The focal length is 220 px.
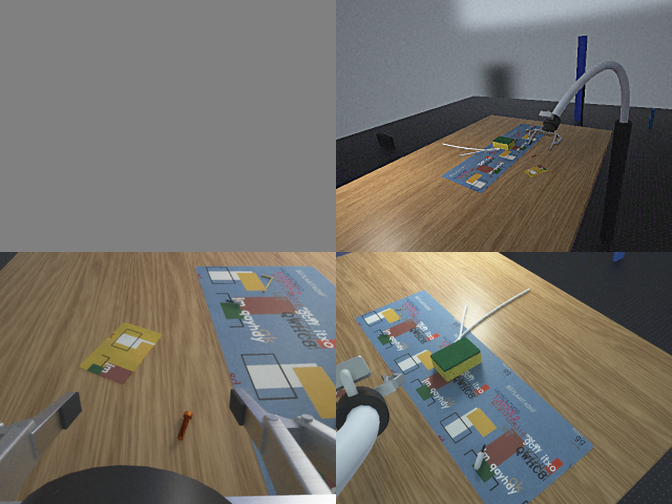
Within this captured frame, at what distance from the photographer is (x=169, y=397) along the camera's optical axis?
0.661 ft

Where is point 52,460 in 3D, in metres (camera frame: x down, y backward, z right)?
(0.061, -0.163, -0.085)

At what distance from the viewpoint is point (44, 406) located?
0.193m

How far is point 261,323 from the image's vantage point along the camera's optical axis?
278 mm

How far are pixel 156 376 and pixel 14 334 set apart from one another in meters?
0.178

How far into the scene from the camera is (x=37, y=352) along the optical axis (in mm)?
237

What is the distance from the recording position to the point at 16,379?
8.34 inches

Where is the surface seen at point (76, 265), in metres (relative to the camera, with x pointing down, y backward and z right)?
(-0.194, -0.378, -0.157)

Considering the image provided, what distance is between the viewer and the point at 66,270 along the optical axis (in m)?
0.365

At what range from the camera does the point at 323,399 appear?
20.2 cm

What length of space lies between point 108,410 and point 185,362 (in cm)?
9.3

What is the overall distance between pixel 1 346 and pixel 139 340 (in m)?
0.149

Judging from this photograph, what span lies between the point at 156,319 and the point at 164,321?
0.012 meters

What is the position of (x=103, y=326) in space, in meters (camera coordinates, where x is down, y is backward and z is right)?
(-0.064, -0.269, -0.078)

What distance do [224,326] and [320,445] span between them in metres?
0.208

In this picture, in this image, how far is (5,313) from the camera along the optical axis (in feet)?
0.924

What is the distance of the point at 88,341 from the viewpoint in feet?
0.822
